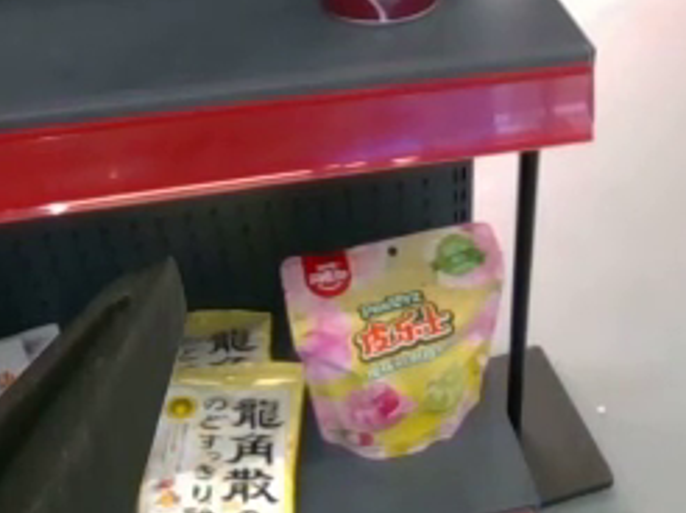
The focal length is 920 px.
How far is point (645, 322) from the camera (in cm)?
177.3
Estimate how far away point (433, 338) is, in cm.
76.8
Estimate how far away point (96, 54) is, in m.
0.468
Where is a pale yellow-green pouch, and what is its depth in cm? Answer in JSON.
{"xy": [394, 338], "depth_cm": 75.3}
